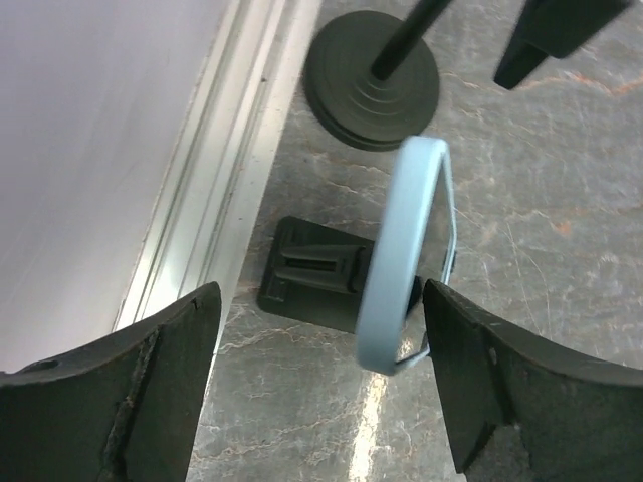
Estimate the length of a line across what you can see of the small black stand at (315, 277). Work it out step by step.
Actual size ≈ 7.0 cm
Edge pixels: (304, 322), (328, 228)
Size in the image = sqrt((328 - 304)^2 + (322 - 228)^2) = 97 px
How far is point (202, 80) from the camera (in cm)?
31.7
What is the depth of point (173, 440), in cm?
10.3
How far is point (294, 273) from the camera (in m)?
0.24
